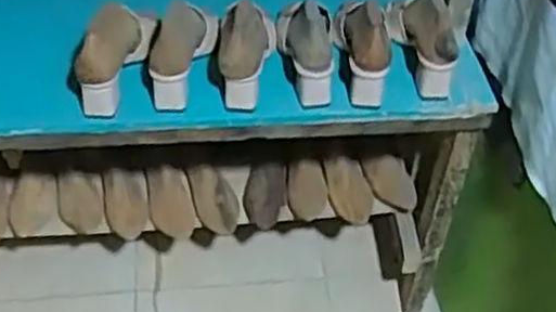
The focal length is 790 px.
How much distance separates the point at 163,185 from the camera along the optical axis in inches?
59.98

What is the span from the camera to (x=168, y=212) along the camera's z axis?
1518 mm

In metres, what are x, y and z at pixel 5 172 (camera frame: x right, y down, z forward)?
(-0.545, 0.034, 1.595)

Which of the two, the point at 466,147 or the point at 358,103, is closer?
the point at 358,103

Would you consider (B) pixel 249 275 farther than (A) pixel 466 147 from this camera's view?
Yes

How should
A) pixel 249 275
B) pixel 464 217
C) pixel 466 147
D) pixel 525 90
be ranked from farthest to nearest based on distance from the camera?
pixel 249 275 > pixel 464 217 > pixel 466 147 > pixel 525 90

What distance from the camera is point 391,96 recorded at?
1239mm

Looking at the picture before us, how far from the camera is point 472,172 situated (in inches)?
55.40

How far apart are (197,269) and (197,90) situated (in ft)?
2.200

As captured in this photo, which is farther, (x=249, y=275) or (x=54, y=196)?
(x=249, y=275)

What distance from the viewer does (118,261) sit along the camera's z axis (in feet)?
5.818

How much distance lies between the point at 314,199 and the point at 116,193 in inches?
15.41

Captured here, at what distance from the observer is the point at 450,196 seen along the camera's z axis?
4.596 ft

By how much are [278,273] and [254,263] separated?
5.9 centimetres

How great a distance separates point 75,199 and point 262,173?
1.204 feet

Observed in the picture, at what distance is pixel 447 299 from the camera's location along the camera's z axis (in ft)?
5.092

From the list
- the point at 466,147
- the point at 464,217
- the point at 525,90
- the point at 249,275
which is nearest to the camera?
the point at 525,90

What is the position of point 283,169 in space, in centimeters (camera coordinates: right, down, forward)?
(1.1, 2.7, 159.1)

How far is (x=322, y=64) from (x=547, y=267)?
1.877 feet

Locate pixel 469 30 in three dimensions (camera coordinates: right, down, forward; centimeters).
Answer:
(33.8, -22.1, 138.8)

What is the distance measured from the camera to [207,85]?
122.4cm

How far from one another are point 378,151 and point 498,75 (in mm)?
368

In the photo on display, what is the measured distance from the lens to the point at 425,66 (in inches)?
47.71
